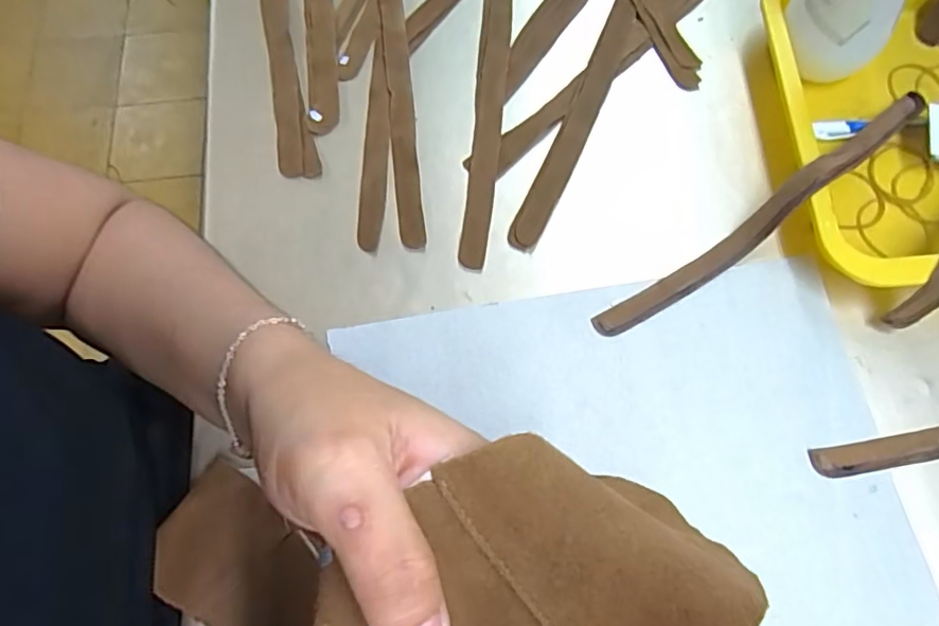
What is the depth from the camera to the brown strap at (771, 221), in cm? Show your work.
Opposite edges: (600, 336), (923, 105)
True size across the line of sight ≈ 26.5 cm
Apparent size = √((923 - 600)² + (336 - 105)²) = 397 px
Focal length ≈ 600 px
Depth = focal length × true size / apparent size = 600 × 26.5 / 397 = 40.1 cm
